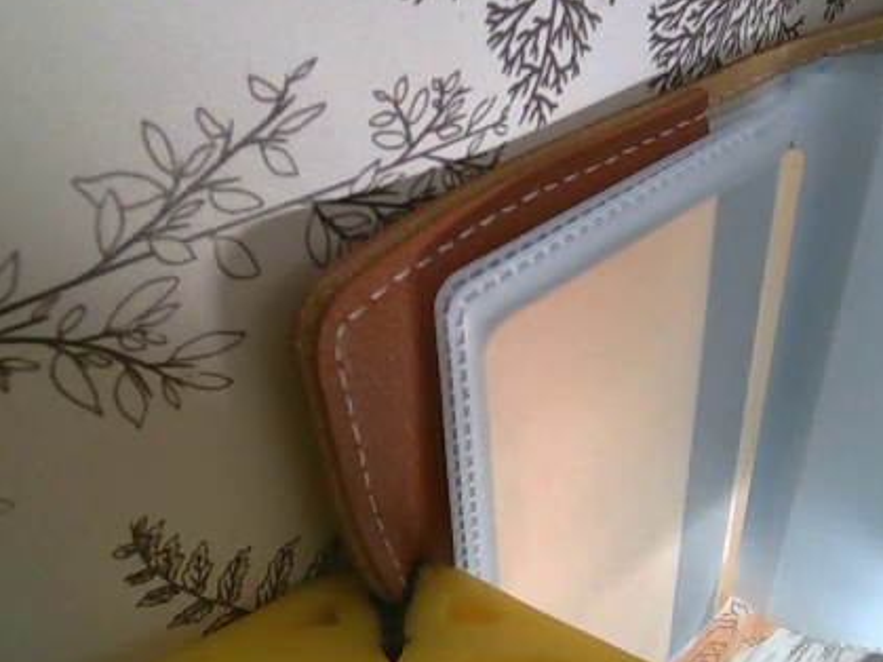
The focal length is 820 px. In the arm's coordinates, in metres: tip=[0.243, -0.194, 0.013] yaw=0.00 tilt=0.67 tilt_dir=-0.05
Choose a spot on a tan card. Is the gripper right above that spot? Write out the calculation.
Tan card: pixel (591, 416)
Going straight down, the gripper lands at: (375, 595)
Error right in the image: about 0.022 m
Error up in the image: about 0.021 m
Image right, in the arm's axes = (cos(yaw), sin(yaw)) = (cos(0.00), sin(0.00)) = (1.000, 0.000)
Image up, in the arm's axes = (-sin(yaw), cos(yaw)) = (0.000, 1.000)
Move = error right * image right + error up * image up = 0.022 * (1.000, 0.000) + 0.021 * (0.000, 1.000) = (0.022, 0.021) m
New position = tip + move = (0.243, -0.194) + (0.022, 0.021) = (0.265, -0.173) m
Distance to move = sqrt(0.022^2 + 0.021^2) = 0.030 m
Lined up (within 0.02 m)? 0.030 >= 0.02, so no
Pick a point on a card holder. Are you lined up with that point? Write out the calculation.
Card holder: pixel (378, 374)
Going straight down, the gripper lands at: (375, 595)
Error right in the image: about -0.005 m
Error up in the image: about 0.036 m
Image right, in the arm's axes = (cos(yaw), sin(yaw)) = (cos(0.00), sin(0.00)) = (1.000, 0.000)
Image up, in the arm's axes = (-sin(yaw), cos(yaw)) = (0.000, 1.000)
Move = error right * image right + error up * image up = -0.005 * (1.000, 0.000) + 0.036 * (0.000, 1.000) = (-0.005, 0.036) m
New position = tip + move = (0.243, -0.194) + (-0.005, 0.036) = (0.238, -0.158) m
Distance to move = sqrt((-0.005)^2 + 0.036^2) = 0.036 m
Lined up (within 0.02 m)? 0.036 >= 0.02, so no
